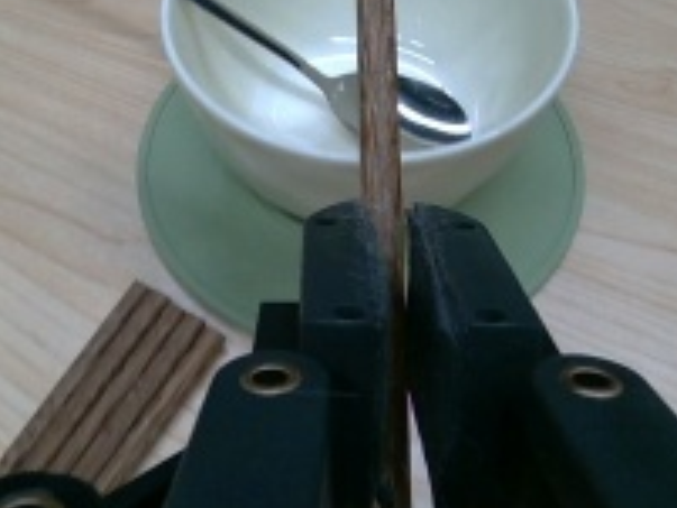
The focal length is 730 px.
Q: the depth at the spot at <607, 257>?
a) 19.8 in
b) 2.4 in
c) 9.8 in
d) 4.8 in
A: c
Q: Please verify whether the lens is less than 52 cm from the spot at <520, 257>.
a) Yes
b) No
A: a
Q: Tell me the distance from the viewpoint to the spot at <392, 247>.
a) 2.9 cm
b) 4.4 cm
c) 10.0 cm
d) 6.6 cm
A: c
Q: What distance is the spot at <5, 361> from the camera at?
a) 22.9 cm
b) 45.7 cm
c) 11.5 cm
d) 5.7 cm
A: a
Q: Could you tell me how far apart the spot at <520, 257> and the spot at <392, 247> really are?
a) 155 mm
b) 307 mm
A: a
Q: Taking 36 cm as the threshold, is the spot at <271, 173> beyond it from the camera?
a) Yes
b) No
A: b
